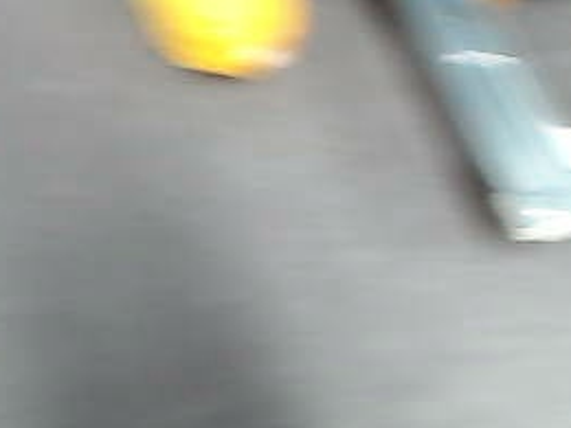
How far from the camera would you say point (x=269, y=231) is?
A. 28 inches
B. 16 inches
B
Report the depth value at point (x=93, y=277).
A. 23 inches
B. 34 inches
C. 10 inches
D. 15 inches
D
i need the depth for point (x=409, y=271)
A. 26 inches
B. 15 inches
B
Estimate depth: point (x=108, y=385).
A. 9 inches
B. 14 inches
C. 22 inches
B
